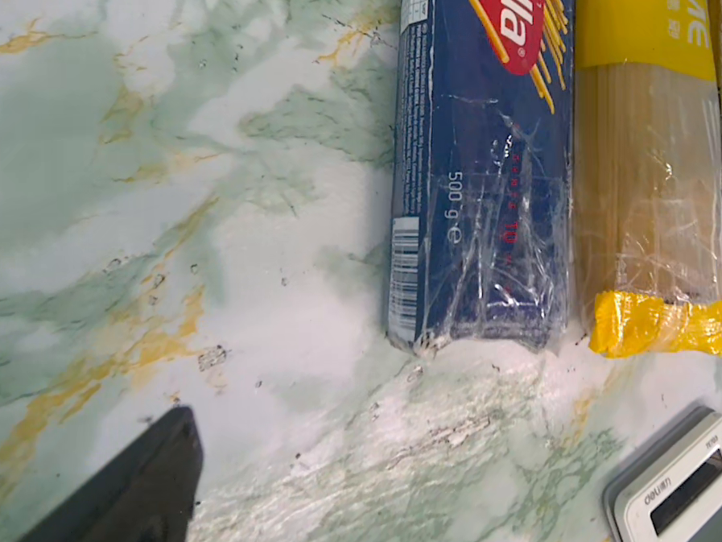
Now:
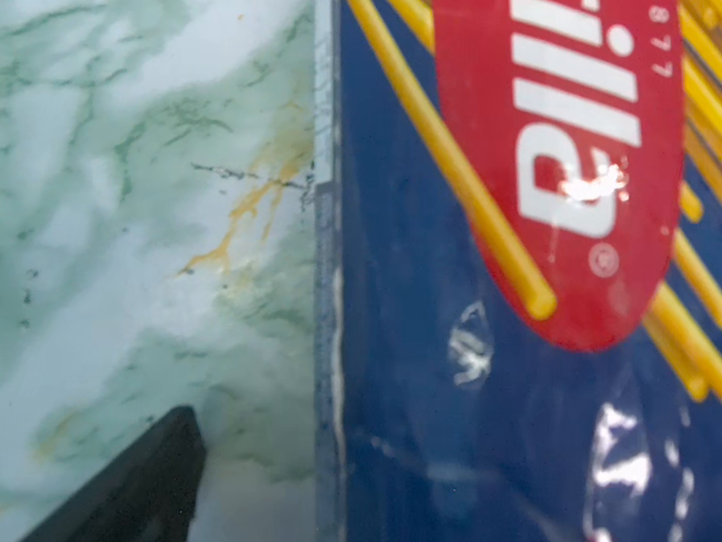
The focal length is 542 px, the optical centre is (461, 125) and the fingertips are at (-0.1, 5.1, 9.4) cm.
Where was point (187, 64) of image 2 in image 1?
out of view
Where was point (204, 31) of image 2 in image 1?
out of view
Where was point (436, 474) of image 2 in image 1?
[468, 103]
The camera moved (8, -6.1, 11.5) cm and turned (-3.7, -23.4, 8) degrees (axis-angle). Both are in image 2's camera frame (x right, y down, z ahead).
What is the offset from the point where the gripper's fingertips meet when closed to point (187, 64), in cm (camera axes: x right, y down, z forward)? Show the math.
In image 1: out of view, so can't triangulate
Depth ≈ 10.8 cm
Right of the camera = (x − centre x) × depth ÷ focal length = (187 − 461) × 10.8 ÷ 542 = -5.5 cm
Down from the camera = (y − centre y) × depth ÷ focal length = (64 − 125) × 10.8 ÷ 542 = -1.2 cm
From the fingertips = (right, down, depth) − fingertips = (-5.5, -1.2, 10.8) − (-0.1, 5.1, 9.4) = (-5.4, -6.3, 1.4) cm
Between the fingers? no
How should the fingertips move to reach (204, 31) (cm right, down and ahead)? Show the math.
In image 1: out of view, so can't triangulate
Depth ≈ 10.9 cm
Right of the camera = (x − centre x) × depth ÷ focal length = (204 − 461) × 10.9 ÷ 542 = -5.2 cm
Down from the camera = (y − centre y) × depth ÷ focal length = (31 − 125) × 10.9 ÷ 542 = -1.9 cm
From the fingertips = (right, down, depth) − fingertips = (-5.2, -1.9, 10.9) − (-0.1, 5.1, 9.4) = (-5.1, -7.0, 1.5) cm
Between the fingers? no
